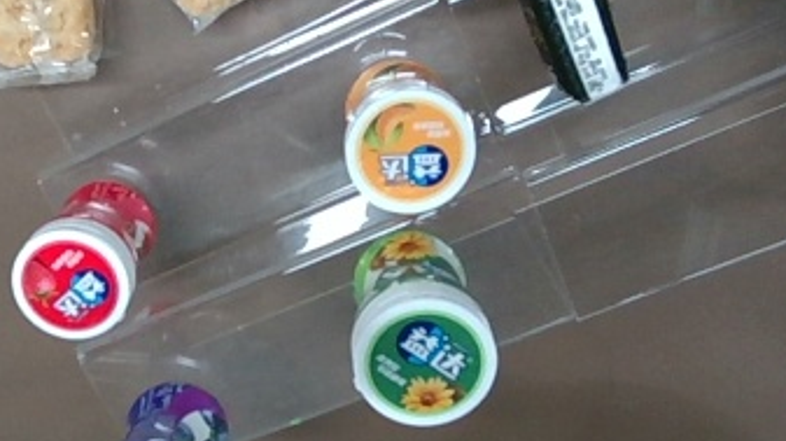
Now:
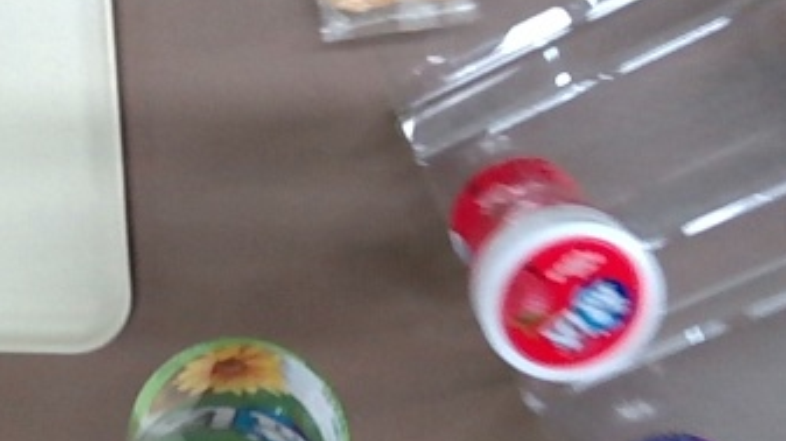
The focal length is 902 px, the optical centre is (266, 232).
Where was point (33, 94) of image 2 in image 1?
out of view
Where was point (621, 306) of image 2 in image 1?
[102, 290]
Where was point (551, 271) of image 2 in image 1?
[52, 263]
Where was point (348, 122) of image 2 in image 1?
[42, 145]
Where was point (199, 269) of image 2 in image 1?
out of view
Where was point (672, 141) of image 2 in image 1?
[286, 169]
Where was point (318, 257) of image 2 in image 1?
hidden
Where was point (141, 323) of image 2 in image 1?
out of view
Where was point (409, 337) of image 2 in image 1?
hidden
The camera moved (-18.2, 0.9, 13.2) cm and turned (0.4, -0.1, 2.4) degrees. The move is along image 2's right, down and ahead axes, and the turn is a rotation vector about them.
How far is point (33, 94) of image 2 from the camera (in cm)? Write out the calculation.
In image 1: out of view, so can't triangulate
Depth ≈ 44.0 cm
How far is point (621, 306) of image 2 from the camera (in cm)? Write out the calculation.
In image 1: (102, 290)
Lens distortion: small
Without the rotation = (102, 290) rotated by (-0.4, 0.1, -2.4) degrees = (106, 303)
Shift in x = 106 − 621 = -515 px
Pixels from centre = 106 − 266 = -160 px
Depth = (focal length × move right − pixels from centre × move ahead) ÷ shift = (902 × (-18.2) − (-160) × 13.2) ÷ (-515) = (-16416.4 − (-2112)) ÷ (-515) = -14304.4 ÷ (-515) = 27.8 cm
